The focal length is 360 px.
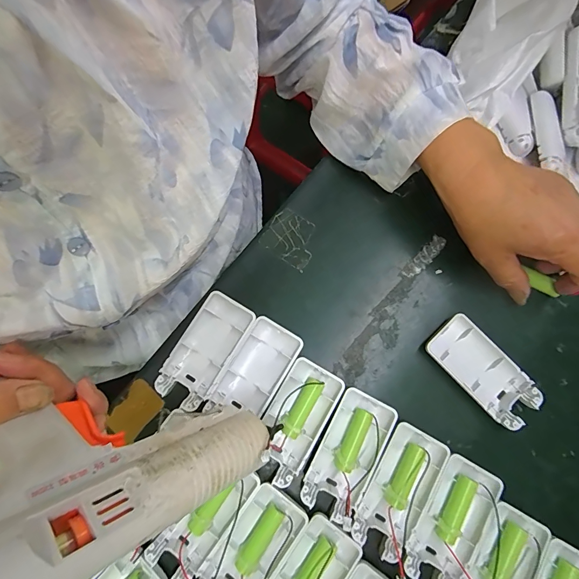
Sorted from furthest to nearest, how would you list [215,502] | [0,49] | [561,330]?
[561,330] → [215,502] → [0,49]

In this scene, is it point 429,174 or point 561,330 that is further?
point 561,330

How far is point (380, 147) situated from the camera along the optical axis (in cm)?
30.4

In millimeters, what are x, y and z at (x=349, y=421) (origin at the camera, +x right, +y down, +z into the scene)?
(50, 111, 300)

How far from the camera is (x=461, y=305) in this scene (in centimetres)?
32.0

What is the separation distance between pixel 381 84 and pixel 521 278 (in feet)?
0.640

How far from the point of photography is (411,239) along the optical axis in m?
0.336

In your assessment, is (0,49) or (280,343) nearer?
(0,49)

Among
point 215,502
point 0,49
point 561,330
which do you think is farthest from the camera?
point 561,330

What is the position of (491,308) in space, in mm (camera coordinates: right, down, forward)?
(182, 17, 322)

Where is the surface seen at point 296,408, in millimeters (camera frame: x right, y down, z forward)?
(5, 95, 289)

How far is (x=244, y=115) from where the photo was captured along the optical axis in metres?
0.231

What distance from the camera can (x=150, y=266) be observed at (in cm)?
25.1

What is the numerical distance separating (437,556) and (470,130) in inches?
12.94

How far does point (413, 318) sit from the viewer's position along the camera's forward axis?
31.9 centimetres

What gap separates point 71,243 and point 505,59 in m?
0.375

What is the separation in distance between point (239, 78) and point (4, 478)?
9.80 inches

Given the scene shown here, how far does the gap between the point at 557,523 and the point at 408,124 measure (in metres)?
0.334

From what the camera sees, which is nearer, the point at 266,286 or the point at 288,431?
the point at 288,431

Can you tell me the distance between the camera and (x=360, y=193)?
347mm

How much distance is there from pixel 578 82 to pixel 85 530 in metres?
0.474

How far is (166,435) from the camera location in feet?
0.744

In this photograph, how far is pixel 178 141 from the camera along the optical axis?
0.749 ft
